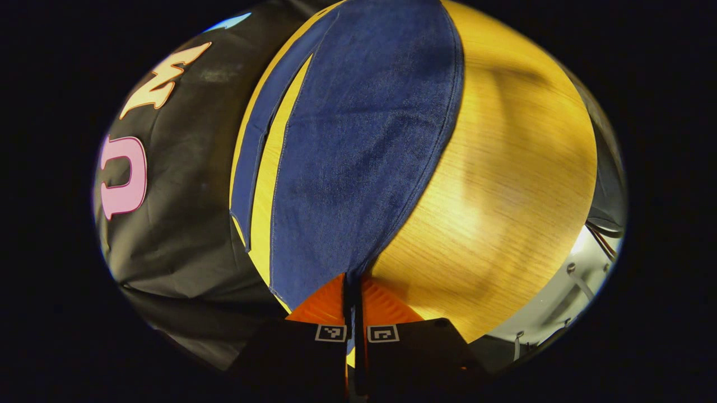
**is the surface at (367, 296) closer than 2.4 inches to the camera
Return a boolean.**
False

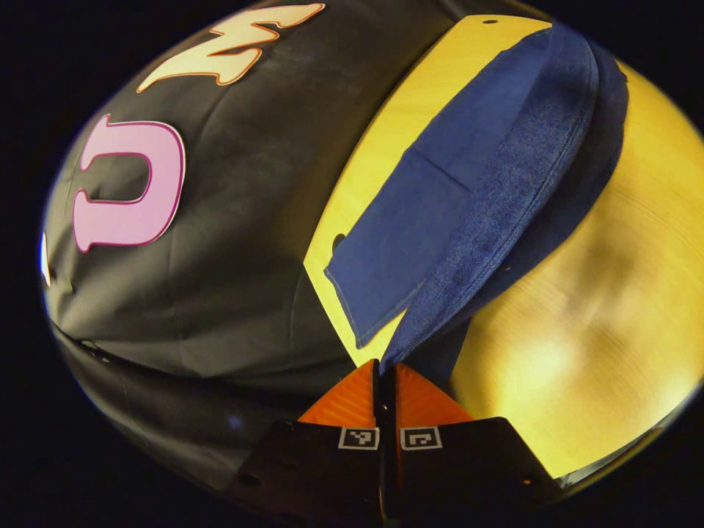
**is the surface at (358, 251) closer than 8 inches to the camera
Return a boolean.**
False

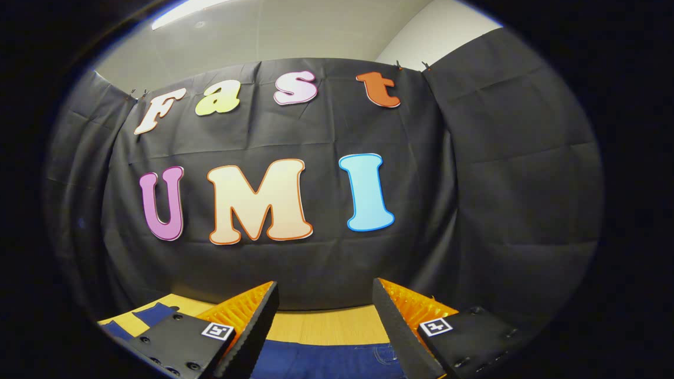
**is the surface at (265, 276) closer than 14 inches to the camera
Return a boolean.**
False

